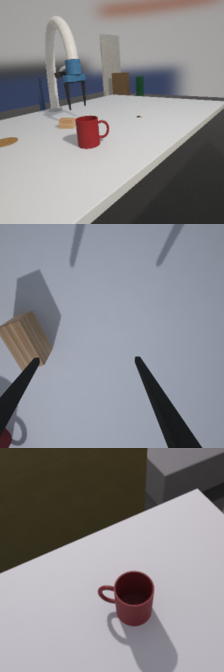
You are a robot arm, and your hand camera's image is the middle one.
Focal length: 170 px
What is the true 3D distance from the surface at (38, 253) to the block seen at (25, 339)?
I get 4.3 inches.
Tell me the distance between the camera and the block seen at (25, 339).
About 7.5 inches.
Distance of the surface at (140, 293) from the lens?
Estimated at 8.9 inches.
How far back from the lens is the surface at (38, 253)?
Roughly 7.5 inches from the viewpoint.
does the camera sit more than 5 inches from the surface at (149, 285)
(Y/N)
Y.
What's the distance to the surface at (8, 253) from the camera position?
Roughly 7.4 inches.
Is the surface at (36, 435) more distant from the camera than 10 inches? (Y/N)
Y.
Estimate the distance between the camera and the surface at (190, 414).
Maybe 12.9 inches.
